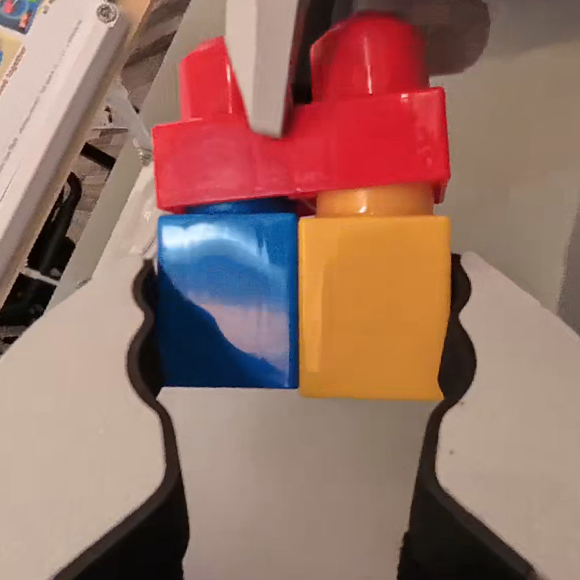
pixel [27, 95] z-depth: 14.2 inches
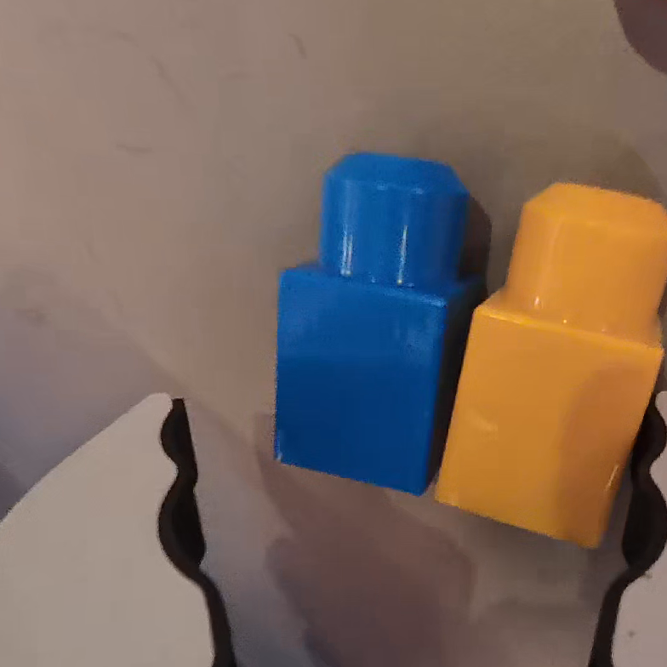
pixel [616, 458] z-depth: 4.3 inches
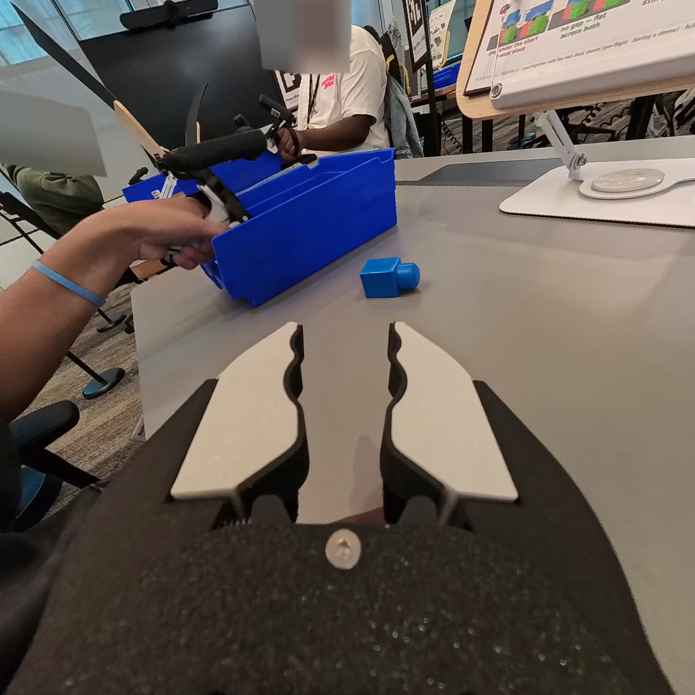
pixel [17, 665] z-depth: 6.8 inches
